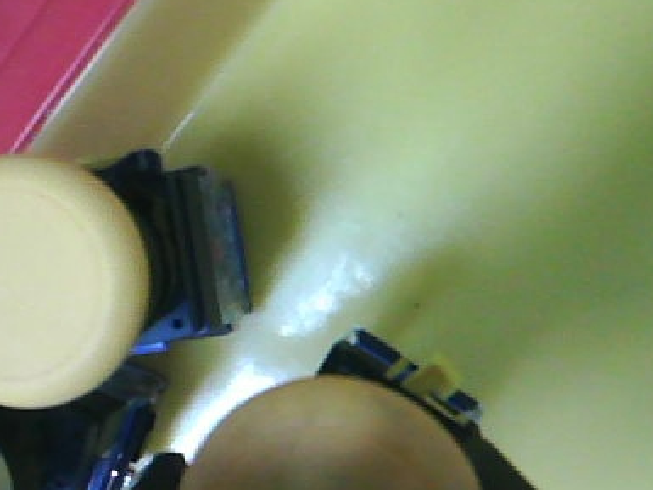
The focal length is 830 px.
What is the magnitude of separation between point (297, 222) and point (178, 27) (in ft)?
0.164

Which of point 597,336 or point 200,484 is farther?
point 597,336

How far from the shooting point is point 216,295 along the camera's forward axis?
0.545ft

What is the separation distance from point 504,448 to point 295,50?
0.336 feet

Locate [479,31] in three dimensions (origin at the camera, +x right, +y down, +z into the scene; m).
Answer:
(0.034, -0.047, 0.186)

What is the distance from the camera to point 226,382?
0.196 meters

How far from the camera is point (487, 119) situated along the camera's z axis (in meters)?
0.186

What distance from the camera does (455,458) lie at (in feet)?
0.313

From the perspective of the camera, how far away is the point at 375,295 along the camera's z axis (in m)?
0.190

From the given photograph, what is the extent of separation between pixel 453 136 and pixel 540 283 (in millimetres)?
38

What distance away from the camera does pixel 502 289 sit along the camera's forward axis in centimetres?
18.5

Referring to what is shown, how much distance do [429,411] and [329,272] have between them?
0.068 metres

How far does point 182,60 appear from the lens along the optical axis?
0.190m

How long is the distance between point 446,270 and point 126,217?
3.36 inches

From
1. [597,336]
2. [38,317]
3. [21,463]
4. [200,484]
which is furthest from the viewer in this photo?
[597,336]

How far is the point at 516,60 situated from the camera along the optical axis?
18.5 cm

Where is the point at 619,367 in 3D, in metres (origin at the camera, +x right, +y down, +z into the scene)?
(0.064, 0.027, 0.181)

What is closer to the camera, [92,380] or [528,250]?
[92,380]

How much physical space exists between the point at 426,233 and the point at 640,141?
49 millimetres

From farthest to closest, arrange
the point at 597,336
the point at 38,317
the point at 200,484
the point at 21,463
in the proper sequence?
1. the point at 597,336
2. the point at 21,463
3. the point at 38,317
4. the point at 200,484

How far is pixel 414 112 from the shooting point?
189 mm

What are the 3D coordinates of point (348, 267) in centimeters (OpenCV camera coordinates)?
(0.5, 0.5, 19.1)

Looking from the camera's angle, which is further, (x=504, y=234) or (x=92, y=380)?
(x=504, y=234)
